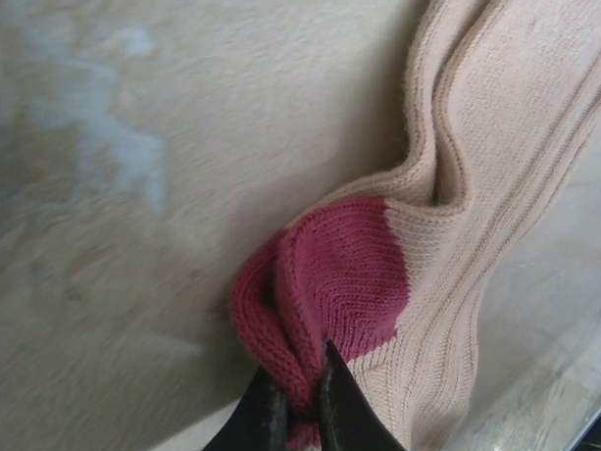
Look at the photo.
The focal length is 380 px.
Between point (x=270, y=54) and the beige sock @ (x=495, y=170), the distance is 9 centimetres.
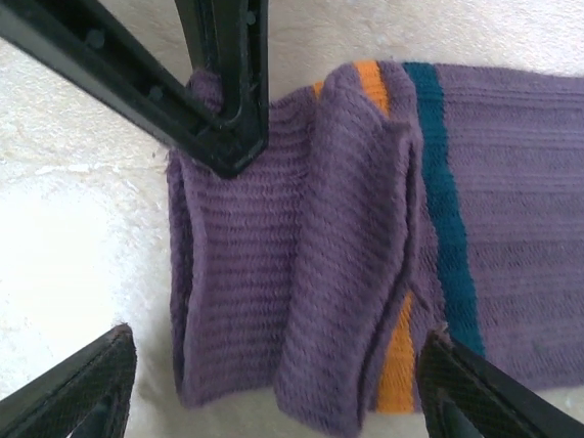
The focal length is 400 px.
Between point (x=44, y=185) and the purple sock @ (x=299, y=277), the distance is 8 centimetres.
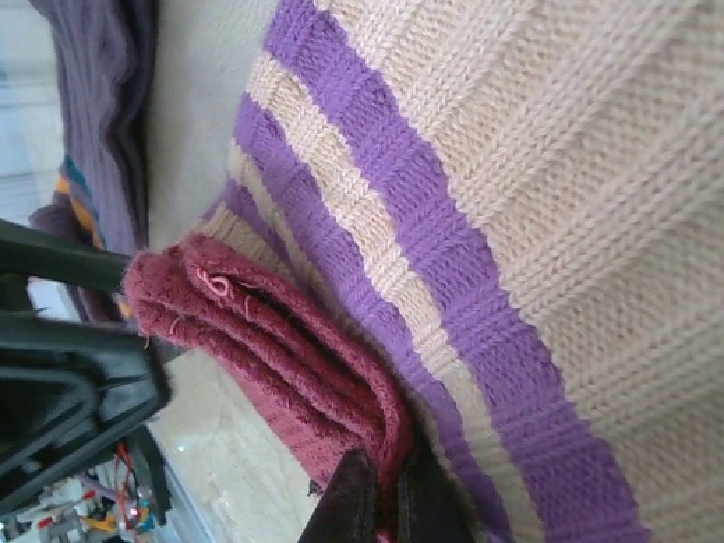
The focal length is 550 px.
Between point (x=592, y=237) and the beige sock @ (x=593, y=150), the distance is 1 centimetre.
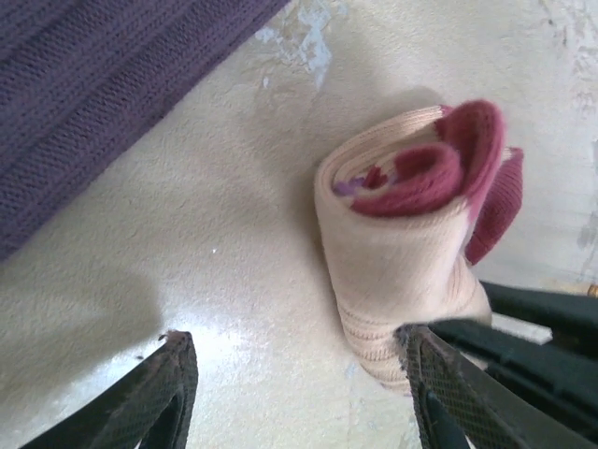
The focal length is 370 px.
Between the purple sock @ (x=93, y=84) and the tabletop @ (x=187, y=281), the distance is 6 centimetres.
